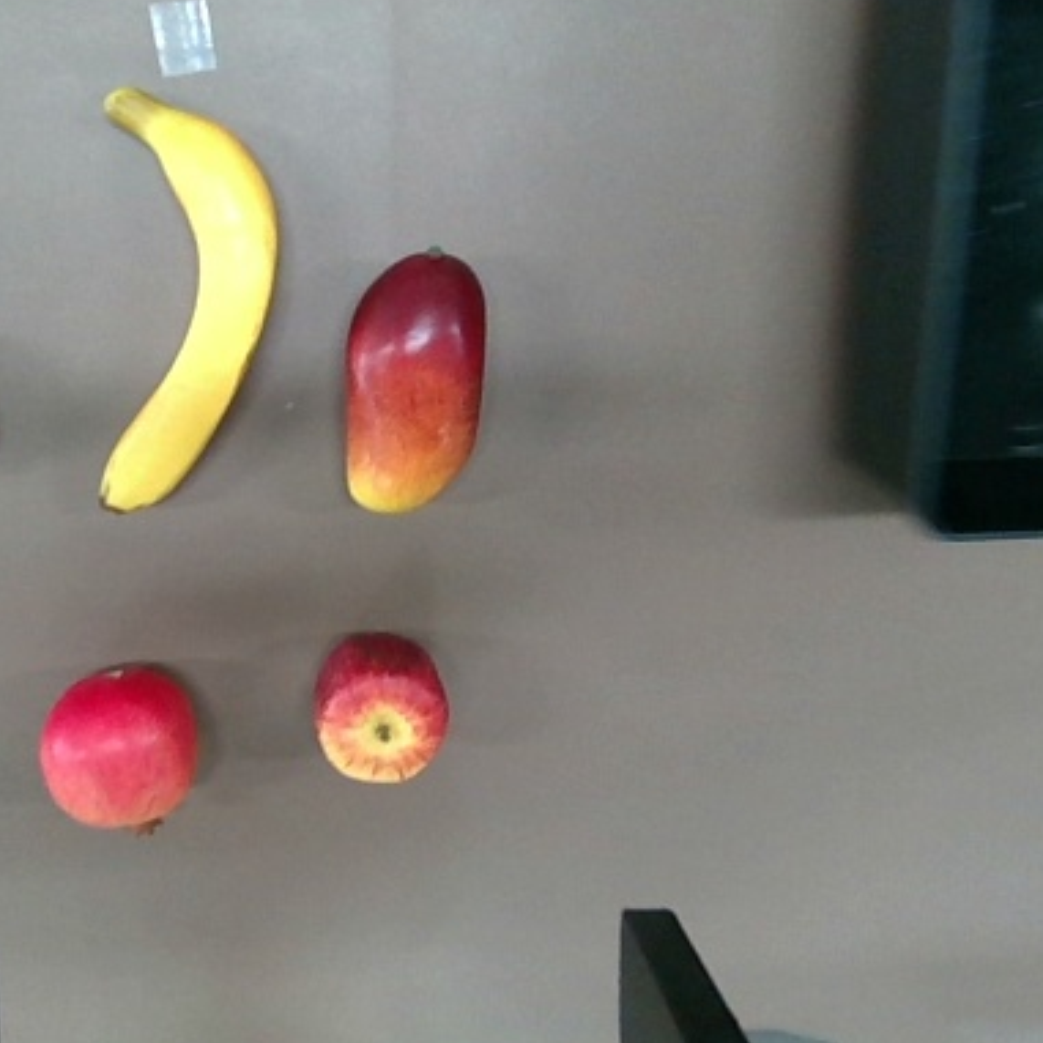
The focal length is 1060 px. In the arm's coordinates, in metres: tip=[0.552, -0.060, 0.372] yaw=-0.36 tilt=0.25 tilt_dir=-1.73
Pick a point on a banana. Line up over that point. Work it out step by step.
Banana: pixel (217, 182)
Where the gripper would land: (319, 410)
Gap right in the picture ≈ -0.041 m
Gap up in the picture ≈ 0.108 m
Picture right, in the arm's axes = (cos(yaw), sin(yaw)) = (cos(-0.36), sin(-0.36)) = (0.936, -0.352)
Picture up, in the arm's axes = (-sin(yaw), cos(yaw)) = (0.352, 0.936)
Move = gap right × picture right + gap up × picture up = -0.041 × (0.936, -0.352) + 0.108 × (0.352, 0.936) = (0.000, 0.116) m
New position = tip + move = (0.552, -0.060) + (0.000, 0.116) = (0.552, 0.056) m
Distance to move = √(0.000² + 0.116²) = 0.116 m
Already lined up (within 0.02 m)? 0.116 ≥ 0.02, so no
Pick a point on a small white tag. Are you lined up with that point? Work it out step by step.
Small white tag: pixel (182, 20)
Where the gripper would land: (319, 410)
Gap right in the picture ≈ -0.055 m
Gap up in the picture ≈ 0.176 m
Picture right, in the arm's axes = (cos(yaw), sin(yaw)) = (cos(-0.36), sin(-0.36)) = (0.936, -0.352)
Picture up, in the arm's axes = (-sin(yaw), cos(yaw)) = (0.352, 0.936)
Move = gap right × picture right + gap up × picture up = -0.055 × (0.936, -0.352) + 0.176 × (0.352, 0.936) = (0.010, 0.184) m
New position = tip + move = (0.552, -0.060) + (0.010, 0.184) = (0.562, 0.124) m
Distance to move = √(0.010² + 0.184²) = 0.184 m
Lined up (within 0.02 m)? 0.184 ≥ 0.02, so no
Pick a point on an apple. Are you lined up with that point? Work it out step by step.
Apple: pixel (381, 710)
Where the gripper would land: (319, 410)
Gap right in the picture ≈ 0.025 m
Gap up in the picture ≈ -0.132 m
Picture right, in the arm's axes = (cos(yaw), sin(yaw)) = (cos(-0.36), sin(-0.36)) = (0.936, -0.352)
Picture up, in the arm's axes = (-sin(yaw), cos(yaw)) = (0.352, 0.936)
Move = gap right × picture right + gap up × picture up = 0.025 × (0.936, -0.352) + (-0.132) × (0.352, 0.936) = (-0.023, -0.132) m
New position = tip + move = (0.552, -0.060) + (-0.023, -0.132) = (0.529, -0.192) m
Distance to move = √((-0.023)² + (-0.132)²) = 0.134 m
Lined up (within 0.02 m)? 0.134 ≥ 0.02, so no
